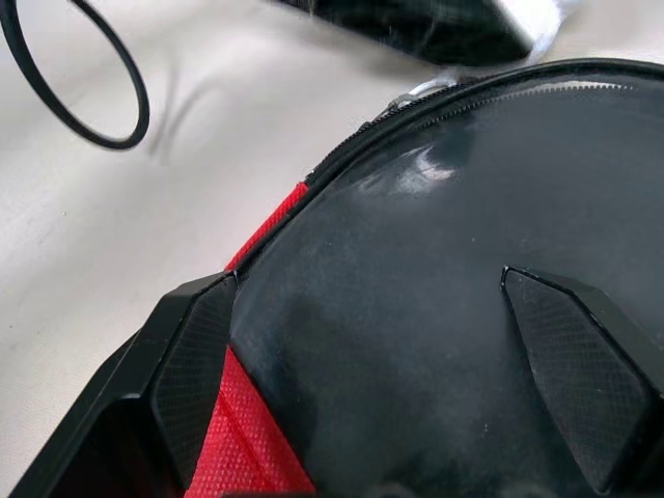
Can you tell how far the point at <530, 274> is from the camera? (Unit: metres)
0.094
What distance separates the point at <267, 244> from the camera? (Unit: metres)
0.126
What's the camera's distance to the point at <336, 364>? (Unit: metres)
0.105
How far away from the viewer does the point at <584, 400> sit? (Unit: metres)
0.072
Which one is closer up, the point at <366, 171> or the point at <451, 433>?
point at <451, 433>
